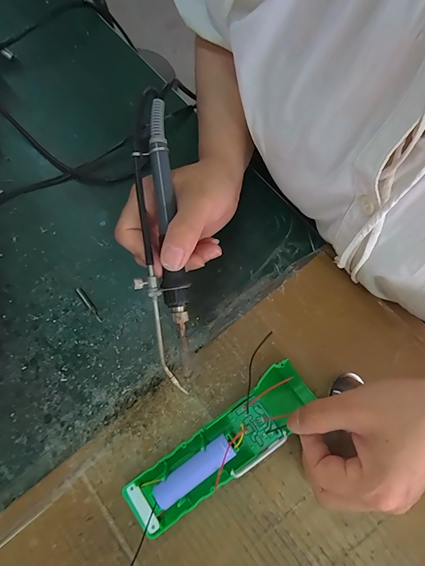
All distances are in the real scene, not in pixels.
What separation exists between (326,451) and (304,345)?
0.296ft

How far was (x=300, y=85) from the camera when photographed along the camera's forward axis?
0.208m

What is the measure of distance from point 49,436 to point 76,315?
0.342 ft

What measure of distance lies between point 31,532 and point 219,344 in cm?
20.1

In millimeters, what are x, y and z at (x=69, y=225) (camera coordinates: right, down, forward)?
(-142, -57, 332)

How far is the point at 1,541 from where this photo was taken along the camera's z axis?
0.800 feet

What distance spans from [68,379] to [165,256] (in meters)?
0.153

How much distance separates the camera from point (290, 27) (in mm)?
197

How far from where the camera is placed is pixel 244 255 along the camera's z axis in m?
0.314

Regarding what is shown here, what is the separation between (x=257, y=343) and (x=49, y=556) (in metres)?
0.225

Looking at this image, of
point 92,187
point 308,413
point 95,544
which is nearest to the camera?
point 308,413

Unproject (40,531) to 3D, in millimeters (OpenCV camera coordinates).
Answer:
(-130, 189, 246)

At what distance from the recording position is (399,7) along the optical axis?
6.07 inches

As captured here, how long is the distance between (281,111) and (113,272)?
0.199 meters

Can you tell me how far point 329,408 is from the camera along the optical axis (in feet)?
0.676

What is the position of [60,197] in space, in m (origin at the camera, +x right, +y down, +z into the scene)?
(-0.154, -0.086, 0.342)

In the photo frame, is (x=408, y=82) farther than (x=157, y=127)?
No

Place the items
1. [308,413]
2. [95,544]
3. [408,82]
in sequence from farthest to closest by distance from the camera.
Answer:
[95,544], [308,413], [408,82]

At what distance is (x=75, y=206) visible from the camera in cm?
34.0

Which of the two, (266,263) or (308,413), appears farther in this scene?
(266,263)

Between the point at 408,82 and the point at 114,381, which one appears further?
the point at 114,381

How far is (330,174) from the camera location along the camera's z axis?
0.216 metres

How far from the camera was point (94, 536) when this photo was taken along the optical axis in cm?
24.4
